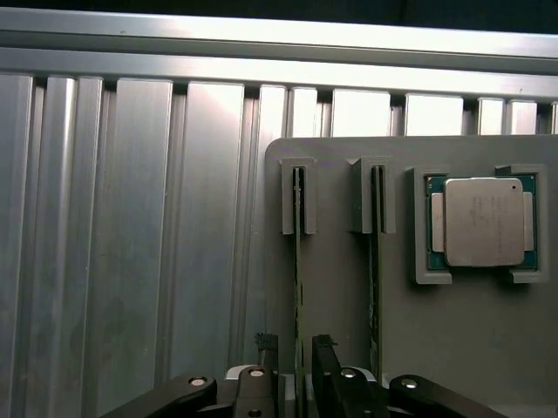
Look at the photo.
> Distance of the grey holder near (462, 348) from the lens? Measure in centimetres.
I'd estimate 17.6 cm.
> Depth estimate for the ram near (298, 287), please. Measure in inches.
The depth is 6.2 in.
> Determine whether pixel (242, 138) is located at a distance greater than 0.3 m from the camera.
no
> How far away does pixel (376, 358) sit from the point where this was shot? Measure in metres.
Pixel (376, 358) sits about 0.165 m away.
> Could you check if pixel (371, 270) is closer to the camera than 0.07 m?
no
